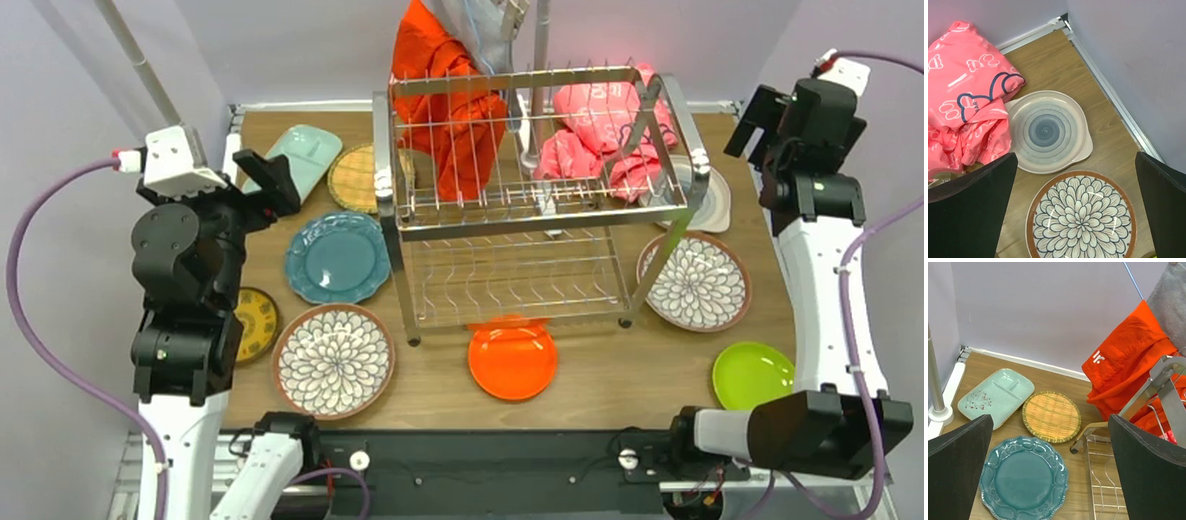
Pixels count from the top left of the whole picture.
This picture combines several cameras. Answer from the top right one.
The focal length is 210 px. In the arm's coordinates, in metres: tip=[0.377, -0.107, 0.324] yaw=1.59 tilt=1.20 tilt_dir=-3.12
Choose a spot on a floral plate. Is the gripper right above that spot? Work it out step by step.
Floral plate: pixel (1082, 215)
Where the gripper would land: (1083, 186)
Error right in the image ~ -0.002 m
Error up in the image ~ -0.055 m
Image right, in the arm's axes = (cos(yaw), sin(yaw)) = (cos(1.59), sin(1.59)) = (-0.019, 1.000)
Image up, in the arm's axes = (-sin(yaw), cos(yaw)) = (-1.000, -0.019)
Move = error right * image right + error up * image up = -0.002 * (-0.019, 1.000) + (-0.055) * (-1.000, -0.019) = (0.055, -0.001) m
New position = tip + move = (0.377, -0.107) + (0.055, -0.001) = (0.432, -0.108) m
Length of the move = sqrt(0.055**2 + (-0.001)**2) = 0.055 m
Lined up (within 0.02 m)? 0.055 >= 0.02, so no
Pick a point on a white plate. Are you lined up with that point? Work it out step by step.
White plate: pixel (1046, 131)
Where the gripper would land: (1083, 186)
Error right in the image ~ -0.078 m
Error up in the image ~ 0.121 m
Image right, in the arm's axes = (cos(yaw), sin(yaw)) = (cos(1.59), sin(1.59)) = (-0.019, 1.000)
Image up, in the arm's axes = (-sin(yaw), cos(yaw)) = (-1.000, -0.019)
Move = error right * image right + error up * image up = -0.078 * (-0.019, 1.000) + 0.121 * (-1.000, -0.019) = (-0.120, -0.080) m
New position = tip + move = (0.377, -0.107) + (-0.120, -0.080) = (0.257, -0.187) m
Length of the move = sqrt((-0.120)**2 + (-0.080)**2) = 0.144 m
Lined up (within 0.02 m)? 0.144 >= 0.02, so no
